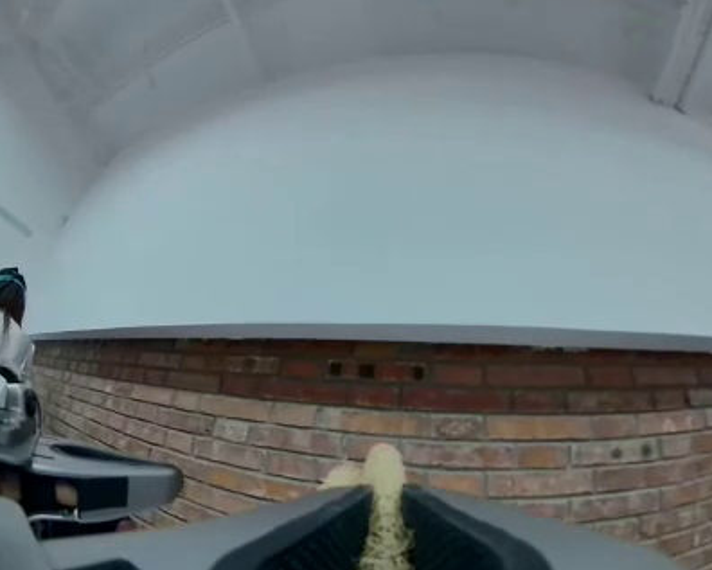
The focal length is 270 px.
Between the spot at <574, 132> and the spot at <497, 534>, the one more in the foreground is the spot at <497, 534>.
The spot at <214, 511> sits 48 centimeters from the camera.
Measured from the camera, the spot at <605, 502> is 29 centimeters away.
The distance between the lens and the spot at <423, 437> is 48 centimeters.
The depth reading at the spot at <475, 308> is 46 centimeters.
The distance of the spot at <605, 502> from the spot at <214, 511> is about 89 centimeters.
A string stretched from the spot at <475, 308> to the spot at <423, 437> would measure 28 centimeters.
